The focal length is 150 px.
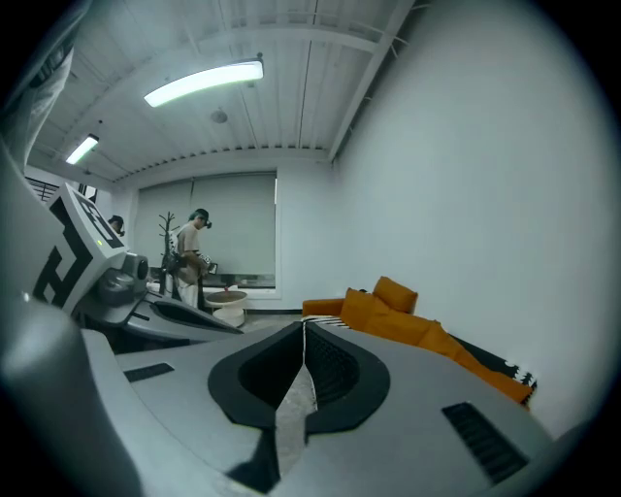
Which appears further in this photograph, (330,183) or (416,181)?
(330,183)

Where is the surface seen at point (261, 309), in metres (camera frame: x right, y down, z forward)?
(-0.829, 1.016, 2.274)

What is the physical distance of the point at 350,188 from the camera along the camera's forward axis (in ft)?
6.236

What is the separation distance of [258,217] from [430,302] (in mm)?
2523

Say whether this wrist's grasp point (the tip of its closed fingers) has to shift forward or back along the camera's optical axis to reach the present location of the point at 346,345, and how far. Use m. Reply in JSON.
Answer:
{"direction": "back", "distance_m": 0.032}

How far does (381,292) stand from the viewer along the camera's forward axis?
1.017 metres

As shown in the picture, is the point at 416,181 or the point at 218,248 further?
the point at 218,248

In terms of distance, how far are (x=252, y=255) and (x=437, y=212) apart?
2.490m

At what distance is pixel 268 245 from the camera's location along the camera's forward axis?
2.456 meters

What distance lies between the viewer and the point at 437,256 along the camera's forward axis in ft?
2.225

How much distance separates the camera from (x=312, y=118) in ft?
5.480

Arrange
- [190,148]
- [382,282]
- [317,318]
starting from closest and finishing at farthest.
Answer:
[382,282]
[317,318]
[190,148]

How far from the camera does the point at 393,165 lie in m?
1.020

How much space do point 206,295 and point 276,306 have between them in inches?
48.59

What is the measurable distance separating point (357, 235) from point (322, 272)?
0.943 meters

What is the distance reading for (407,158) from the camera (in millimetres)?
859

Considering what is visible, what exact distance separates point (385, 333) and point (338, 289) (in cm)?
159.9

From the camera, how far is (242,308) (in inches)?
79.93

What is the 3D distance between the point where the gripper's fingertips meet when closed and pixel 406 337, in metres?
0.840

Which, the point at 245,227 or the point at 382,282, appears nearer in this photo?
the point at 382,282

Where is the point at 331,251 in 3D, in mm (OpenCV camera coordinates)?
(341, 53, 2404)

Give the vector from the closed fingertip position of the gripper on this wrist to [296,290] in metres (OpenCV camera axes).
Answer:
(-0.232, 0.642, 2.239)

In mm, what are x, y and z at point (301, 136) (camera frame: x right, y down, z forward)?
(-158, -1844, 2039)

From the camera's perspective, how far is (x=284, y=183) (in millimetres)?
2355

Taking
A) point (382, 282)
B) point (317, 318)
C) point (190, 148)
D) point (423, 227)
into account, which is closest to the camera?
point (423, 227)

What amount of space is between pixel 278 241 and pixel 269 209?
0.619 m

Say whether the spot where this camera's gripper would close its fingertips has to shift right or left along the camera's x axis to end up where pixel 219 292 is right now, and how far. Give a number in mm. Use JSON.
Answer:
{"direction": "left", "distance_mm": 1486}
